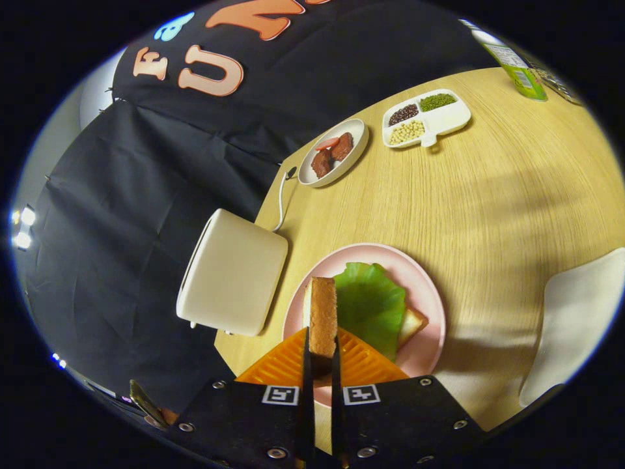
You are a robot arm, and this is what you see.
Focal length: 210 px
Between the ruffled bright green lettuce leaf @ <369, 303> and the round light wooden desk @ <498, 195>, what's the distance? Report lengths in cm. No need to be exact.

17 cm.

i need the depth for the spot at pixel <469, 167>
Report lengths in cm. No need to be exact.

18 cm.

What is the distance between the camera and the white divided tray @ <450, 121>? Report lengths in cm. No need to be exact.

21 cm.

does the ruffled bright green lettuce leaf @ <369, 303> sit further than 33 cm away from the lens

No.

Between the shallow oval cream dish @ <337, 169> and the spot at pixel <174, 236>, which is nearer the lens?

The shallow oval cream dish @ <337, 169>.

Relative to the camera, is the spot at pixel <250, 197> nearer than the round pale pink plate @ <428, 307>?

No.

